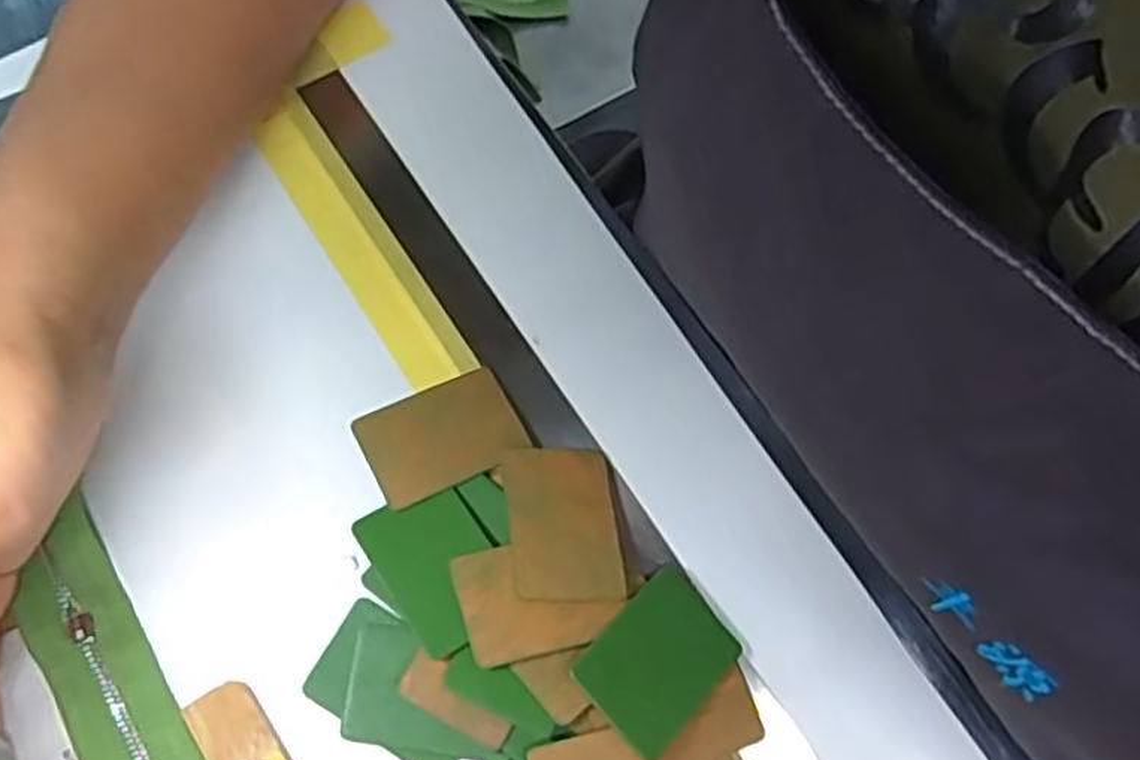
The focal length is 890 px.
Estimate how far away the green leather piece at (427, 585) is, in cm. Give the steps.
Edge pixels: (382, 507), (464, 648)
True size ≈ 5.0 cm
Size in the image = √((464 - 382)² + (648 - 507)²) = 163 px
Depth = focal length · true size / size in the image = 890 · 5.0 / 163 = 27.3 cm
